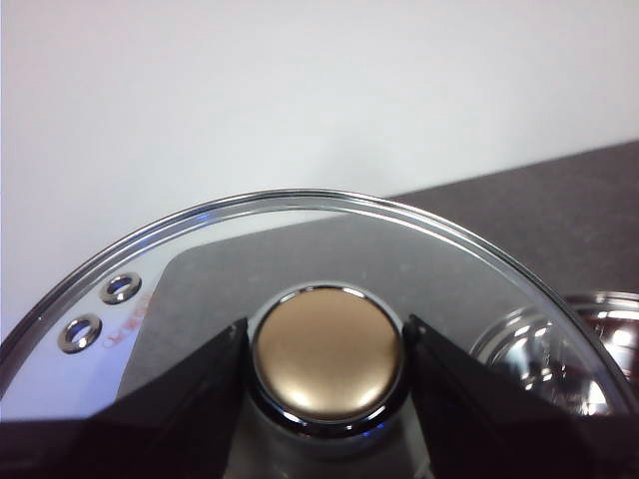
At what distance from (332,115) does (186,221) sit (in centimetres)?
59.9

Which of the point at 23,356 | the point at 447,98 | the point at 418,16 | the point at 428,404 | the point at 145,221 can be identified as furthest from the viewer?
the point at 145,221

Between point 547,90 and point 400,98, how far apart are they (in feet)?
0.82

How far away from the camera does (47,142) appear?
73.3cm

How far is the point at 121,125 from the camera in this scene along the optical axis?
0.73 m

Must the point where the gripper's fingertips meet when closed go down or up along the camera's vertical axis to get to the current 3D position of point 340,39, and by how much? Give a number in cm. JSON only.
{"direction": "up", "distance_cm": 33.5}

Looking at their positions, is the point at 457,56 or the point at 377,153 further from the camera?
the point at 377,153

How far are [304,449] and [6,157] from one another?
2.711 feet

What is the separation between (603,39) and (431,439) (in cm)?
83.6

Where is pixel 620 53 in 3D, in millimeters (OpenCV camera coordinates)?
(480, -306, 742)

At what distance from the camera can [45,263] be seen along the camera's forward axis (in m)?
0.86

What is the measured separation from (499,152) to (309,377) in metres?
0.82

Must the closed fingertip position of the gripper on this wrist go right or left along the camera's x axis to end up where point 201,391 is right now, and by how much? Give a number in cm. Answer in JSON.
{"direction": "left", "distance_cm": 2.5}

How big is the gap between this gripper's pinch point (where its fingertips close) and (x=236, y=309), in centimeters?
5.6

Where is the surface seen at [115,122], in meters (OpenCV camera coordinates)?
(-0.338, -0.188, 0.728)

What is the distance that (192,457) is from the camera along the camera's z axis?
0.285 feet

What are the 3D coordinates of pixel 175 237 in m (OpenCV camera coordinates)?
(-0.067, -0.001, 0.202)

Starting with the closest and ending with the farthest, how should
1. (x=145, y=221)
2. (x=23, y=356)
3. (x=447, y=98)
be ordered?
(x=23, y=356) → (x=447, y=98) → (x=145, y=221)

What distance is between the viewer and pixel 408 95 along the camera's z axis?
0.76m

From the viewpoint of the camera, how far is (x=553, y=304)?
0.18 meters

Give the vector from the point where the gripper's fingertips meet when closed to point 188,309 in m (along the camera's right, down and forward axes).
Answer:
(-0.054, 0.000, 0.044)

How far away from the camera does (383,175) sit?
84.1 centimetres

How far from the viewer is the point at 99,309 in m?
0.18

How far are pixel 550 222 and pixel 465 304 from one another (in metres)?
0.63

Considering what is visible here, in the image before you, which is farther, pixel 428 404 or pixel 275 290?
pixel 275 290

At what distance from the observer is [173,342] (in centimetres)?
16.7

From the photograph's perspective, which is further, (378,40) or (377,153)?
(377,153)
